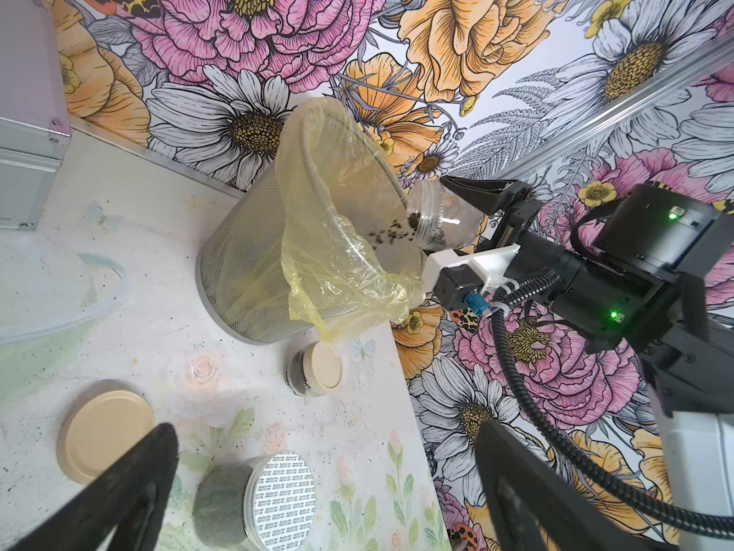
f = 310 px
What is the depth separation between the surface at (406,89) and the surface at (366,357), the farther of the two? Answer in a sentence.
In this image, the surface at (366,357) is behind the surface at (406,89) by roughly 18.5 centimetres.

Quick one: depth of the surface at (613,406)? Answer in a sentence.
The surface at (613,406) sits 67.8 centimetres from the camera.

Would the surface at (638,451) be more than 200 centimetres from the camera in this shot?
no

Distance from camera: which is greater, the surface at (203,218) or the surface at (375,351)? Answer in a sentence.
Of the pair the surface at (203,218) and the surface at (375,351), the one farther out is the surface at (375,351).

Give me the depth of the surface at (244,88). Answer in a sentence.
Along the camera's viewing axis, the surface at (244,88) is 45.5 centimetres out.

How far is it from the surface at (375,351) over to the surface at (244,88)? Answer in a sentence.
The distance from the surface at (375,351) to the surface at (244,88) is 59.0 centimetres.

